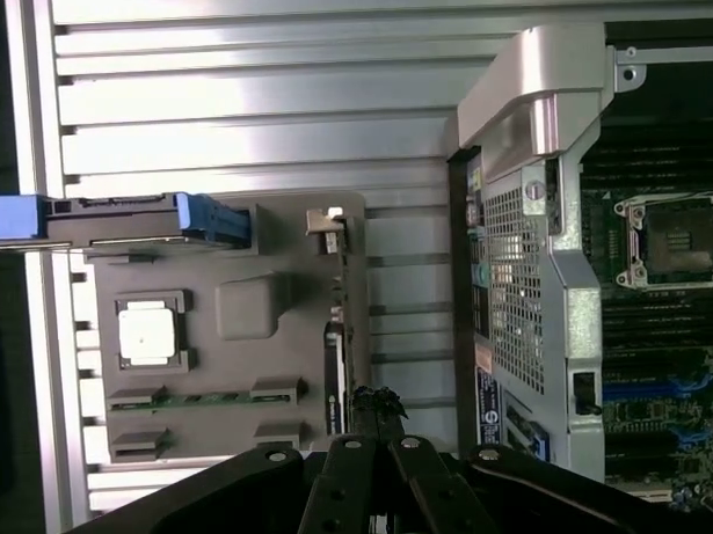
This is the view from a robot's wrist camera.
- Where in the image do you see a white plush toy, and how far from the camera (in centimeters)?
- I don't see a white plush toy.
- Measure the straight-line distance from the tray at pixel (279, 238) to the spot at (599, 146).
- Approximately 25.9 cm
